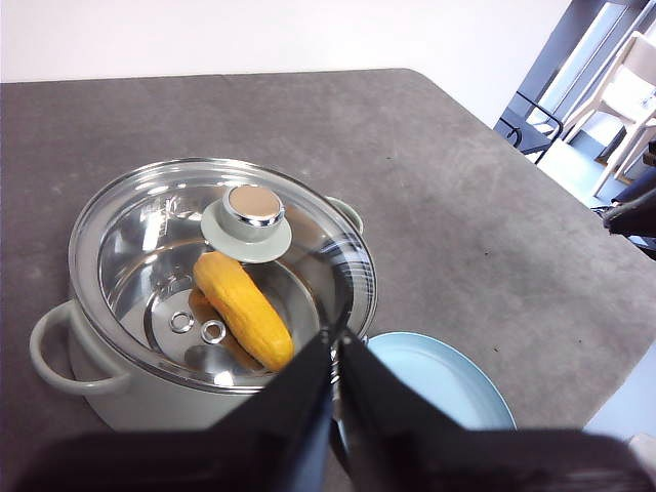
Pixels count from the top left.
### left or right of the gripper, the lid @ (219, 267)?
left

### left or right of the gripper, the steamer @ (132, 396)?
left

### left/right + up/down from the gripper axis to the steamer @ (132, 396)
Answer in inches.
left: 5.3 inches, down: 5.1 inches

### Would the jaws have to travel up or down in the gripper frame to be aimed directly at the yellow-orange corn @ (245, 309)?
down

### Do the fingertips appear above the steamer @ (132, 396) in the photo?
yes

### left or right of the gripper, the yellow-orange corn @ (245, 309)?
left

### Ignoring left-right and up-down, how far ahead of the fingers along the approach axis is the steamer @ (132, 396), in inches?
about 5.5 inches

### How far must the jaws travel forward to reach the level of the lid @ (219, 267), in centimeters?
about 27.7 centimeters

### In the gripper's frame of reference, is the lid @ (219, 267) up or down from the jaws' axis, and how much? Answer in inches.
down: 3.7 inches

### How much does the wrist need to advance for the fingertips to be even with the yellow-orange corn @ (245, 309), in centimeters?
about 24.8 centimeters

